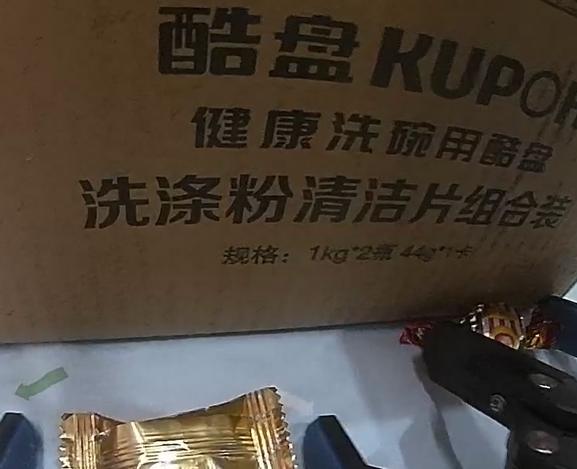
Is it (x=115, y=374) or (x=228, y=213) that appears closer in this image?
(x=228, y=213)

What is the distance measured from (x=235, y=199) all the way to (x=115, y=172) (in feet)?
0.068

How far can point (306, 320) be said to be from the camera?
4.72 inches

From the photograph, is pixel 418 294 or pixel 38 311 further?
pixel 418 294

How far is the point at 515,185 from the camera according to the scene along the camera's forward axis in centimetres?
9.0

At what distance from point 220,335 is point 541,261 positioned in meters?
0.092

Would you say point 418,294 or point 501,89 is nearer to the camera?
point 501,89

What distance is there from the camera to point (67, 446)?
0.086m

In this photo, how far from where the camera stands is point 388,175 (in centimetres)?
8.2

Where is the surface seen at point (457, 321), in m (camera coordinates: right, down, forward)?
(0.052, 0.024, 0.136)

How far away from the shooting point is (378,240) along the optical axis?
0.318 feet

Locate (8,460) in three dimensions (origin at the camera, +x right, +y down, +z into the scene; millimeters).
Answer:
(-53, 44, 72)

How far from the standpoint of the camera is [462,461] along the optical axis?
11.2 centimetres

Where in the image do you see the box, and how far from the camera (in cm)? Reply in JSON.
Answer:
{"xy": [213, 70], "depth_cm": 5.8}

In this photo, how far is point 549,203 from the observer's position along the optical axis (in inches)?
3.86

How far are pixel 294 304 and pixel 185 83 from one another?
66mm

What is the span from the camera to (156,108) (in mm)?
61

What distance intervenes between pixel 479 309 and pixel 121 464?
105 mm
